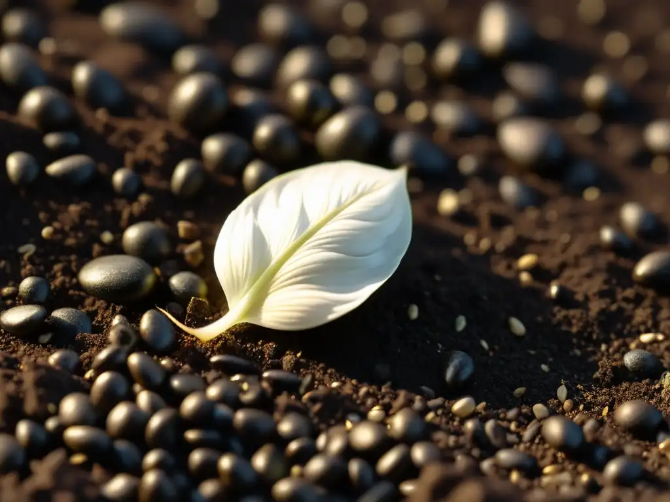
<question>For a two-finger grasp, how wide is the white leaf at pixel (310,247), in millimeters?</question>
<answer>roughly 29 mm</answer>
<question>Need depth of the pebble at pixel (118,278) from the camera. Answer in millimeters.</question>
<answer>roughly 215 mm</answer>
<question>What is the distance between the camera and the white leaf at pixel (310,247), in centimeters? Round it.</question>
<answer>roughly 21 cm</answer>
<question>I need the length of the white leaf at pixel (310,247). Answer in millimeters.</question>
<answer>roughly 50 mm</answer>
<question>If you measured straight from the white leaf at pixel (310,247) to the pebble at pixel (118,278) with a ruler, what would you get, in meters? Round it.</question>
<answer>roughly 0.04 m</answer>
